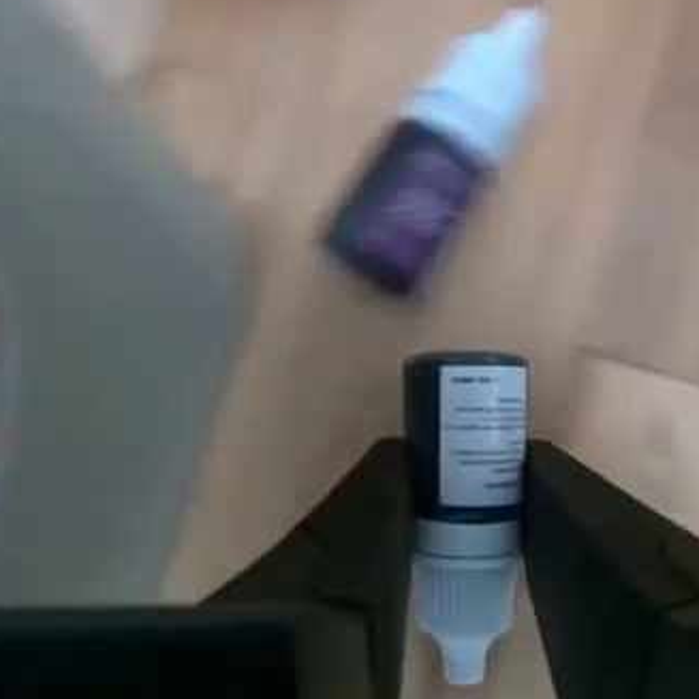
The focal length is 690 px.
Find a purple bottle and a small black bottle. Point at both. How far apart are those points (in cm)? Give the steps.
Purple bottle: at (428, 178), depth ≈ 10.1 cm
Small black bottle: at (462, 449), depth ≈ 9.3 cm
Offset across the image ≈ 3.9 cm
Depth offset = 10.1 - 9.3 = 0.8 cm
Straight-line distance = √(offset across the image² + depth offset²) = √(3.9² + 0.8²) = 4.0 cm
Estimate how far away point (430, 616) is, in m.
0.10
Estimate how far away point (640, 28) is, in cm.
11.3
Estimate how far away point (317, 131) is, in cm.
12.0
